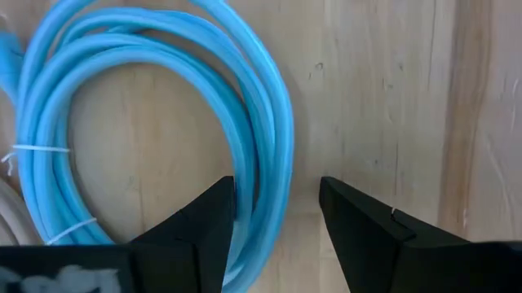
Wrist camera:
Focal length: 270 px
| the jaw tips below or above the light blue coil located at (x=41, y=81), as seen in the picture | below |
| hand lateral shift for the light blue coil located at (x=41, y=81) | 10.3 cm left |
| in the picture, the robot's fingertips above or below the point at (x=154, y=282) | above |
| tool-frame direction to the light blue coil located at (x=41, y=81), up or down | up |
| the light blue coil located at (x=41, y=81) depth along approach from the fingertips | 1.7 cm |
